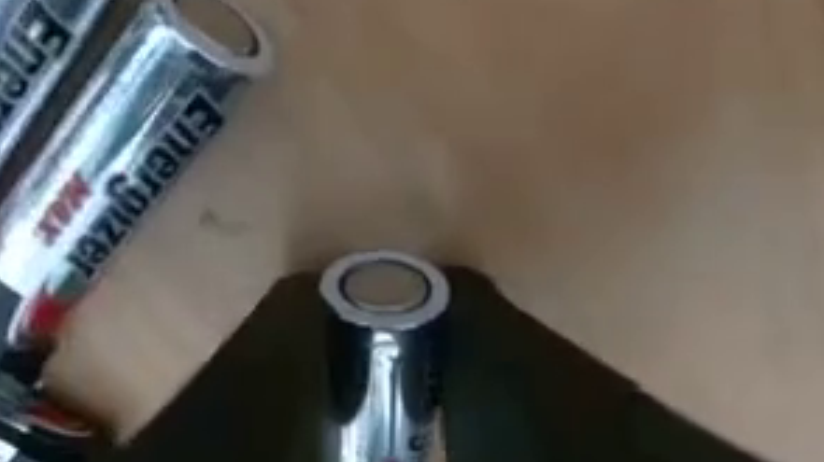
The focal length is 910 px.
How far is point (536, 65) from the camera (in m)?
0.085
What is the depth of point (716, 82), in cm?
8.4
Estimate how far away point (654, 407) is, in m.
0.071
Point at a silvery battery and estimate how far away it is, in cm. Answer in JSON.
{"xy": [189, 54], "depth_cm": 7.8}
